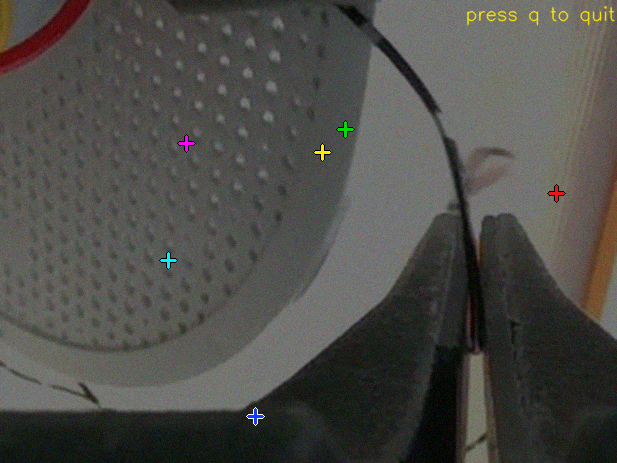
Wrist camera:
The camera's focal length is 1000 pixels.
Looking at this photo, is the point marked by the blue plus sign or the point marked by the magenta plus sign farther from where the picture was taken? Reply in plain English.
Between the point marked by the blue plus sign and the point marked by the magenta plus sign, the greater distance from the camera belongs to the point marked by the magenta plus sign.
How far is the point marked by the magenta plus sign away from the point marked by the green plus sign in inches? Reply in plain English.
Between the point marked by the magenta plus sign and the point marked by the green plus sign, the distance is 1.3 inches.
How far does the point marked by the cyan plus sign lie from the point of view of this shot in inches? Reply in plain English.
The point marked by the cyan plus sign appears at a camera distance of 6.5 inches.
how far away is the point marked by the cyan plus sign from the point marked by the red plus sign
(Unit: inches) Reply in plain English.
The point marked by the cyan plus sign lies at a distance from the point marked by the red plus sign of about 18.0 inches.
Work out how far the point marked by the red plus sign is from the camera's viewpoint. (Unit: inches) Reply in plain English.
The depth at the point marked by the red plus sign is 23.1 inches.
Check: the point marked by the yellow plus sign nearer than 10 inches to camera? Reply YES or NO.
YES
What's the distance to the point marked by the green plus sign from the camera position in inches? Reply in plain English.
The estimated depth of the point marked by the green plus sign from the camera is 5.0 inches.
